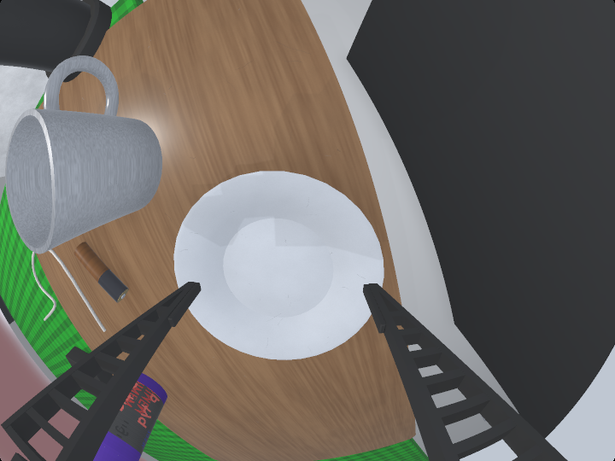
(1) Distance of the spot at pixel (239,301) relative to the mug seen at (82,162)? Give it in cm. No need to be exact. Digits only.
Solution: 14
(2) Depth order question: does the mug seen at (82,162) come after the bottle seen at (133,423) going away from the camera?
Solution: no
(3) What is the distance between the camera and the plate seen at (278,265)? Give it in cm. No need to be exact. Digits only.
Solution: 16
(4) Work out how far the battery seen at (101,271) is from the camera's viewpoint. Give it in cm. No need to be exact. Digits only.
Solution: 15
